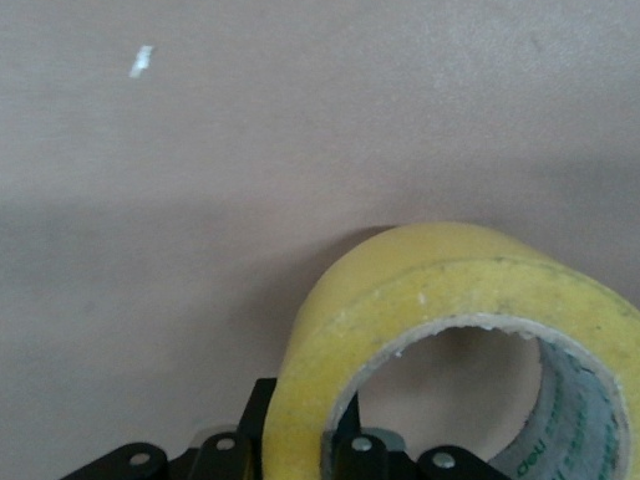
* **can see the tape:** Yes
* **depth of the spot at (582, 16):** 170 millimetres
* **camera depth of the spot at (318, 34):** 166 millimetres
